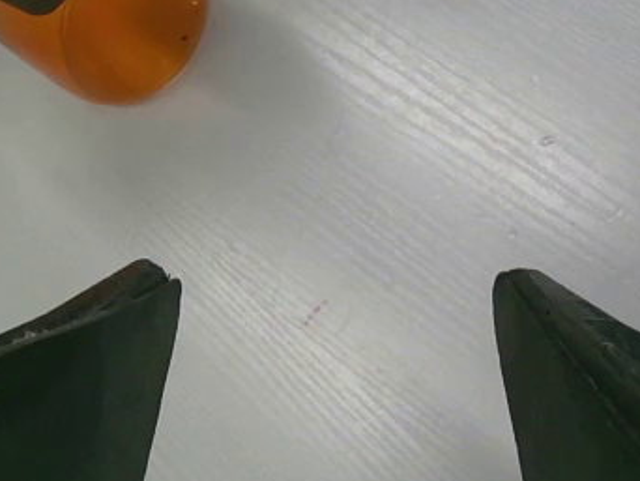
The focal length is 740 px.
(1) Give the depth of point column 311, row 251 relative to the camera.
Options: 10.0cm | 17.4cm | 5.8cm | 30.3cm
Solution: 30.3cm
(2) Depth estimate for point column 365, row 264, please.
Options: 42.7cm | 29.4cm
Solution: 29.4cm
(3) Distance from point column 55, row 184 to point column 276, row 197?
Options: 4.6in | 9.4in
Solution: 4.6in
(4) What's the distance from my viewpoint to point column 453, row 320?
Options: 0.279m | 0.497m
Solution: 0.279m
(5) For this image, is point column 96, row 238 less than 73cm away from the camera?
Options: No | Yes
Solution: Yes
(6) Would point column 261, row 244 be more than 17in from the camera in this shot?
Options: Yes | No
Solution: No
